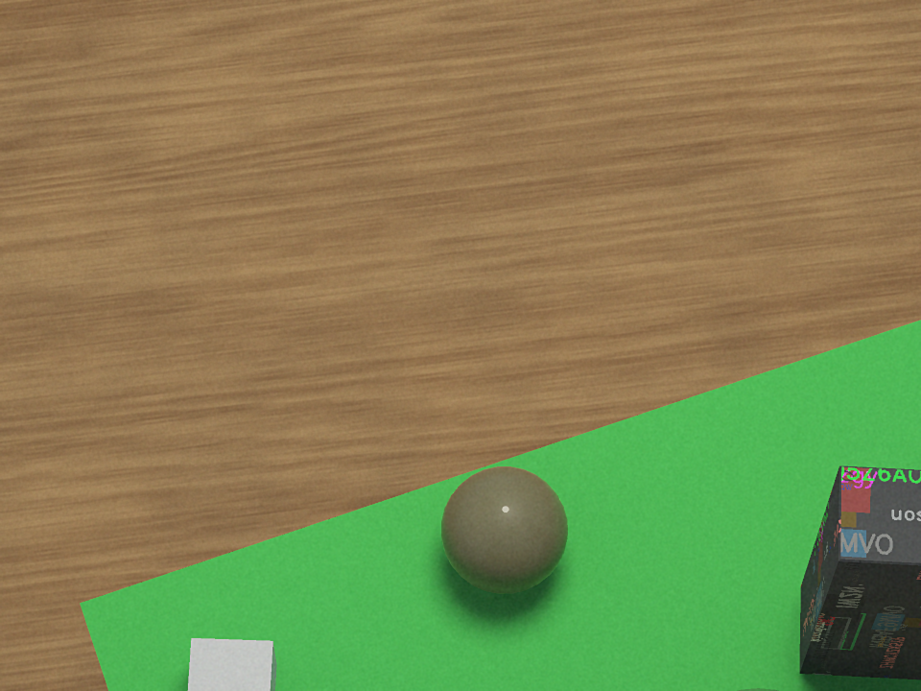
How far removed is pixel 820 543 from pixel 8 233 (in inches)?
16.50

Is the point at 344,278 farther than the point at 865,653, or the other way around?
the point at 344,278

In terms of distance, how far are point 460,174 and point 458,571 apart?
20.9 centimetres

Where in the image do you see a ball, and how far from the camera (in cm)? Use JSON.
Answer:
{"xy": [504, 530], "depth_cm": 147.4}

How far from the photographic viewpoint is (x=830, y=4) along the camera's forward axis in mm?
1633

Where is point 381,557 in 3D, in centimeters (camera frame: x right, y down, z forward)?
(-3.6, 9.6, 152.7)

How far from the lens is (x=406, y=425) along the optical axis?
1.551 m

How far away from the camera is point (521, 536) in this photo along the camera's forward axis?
147.5cm

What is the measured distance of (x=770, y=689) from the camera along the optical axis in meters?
1.473

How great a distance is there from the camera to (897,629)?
1.438 metres

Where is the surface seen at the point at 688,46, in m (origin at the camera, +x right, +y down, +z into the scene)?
(0.110, -0.144, 1.624)

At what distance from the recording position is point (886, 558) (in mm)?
1357

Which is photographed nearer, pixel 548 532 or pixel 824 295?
pixel 548 532

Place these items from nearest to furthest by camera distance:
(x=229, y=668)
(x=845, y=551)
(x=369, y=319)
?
(x=845, y=551) → (x=229, y=668) → (x=369, y=319)

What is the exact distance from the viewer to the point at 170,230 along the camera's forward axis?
1.587 m

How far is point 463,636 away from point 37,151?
1.031 ft

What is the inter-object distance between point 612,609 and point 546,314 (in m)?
0.147

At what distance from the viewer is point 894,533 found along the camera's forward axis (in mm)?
1361
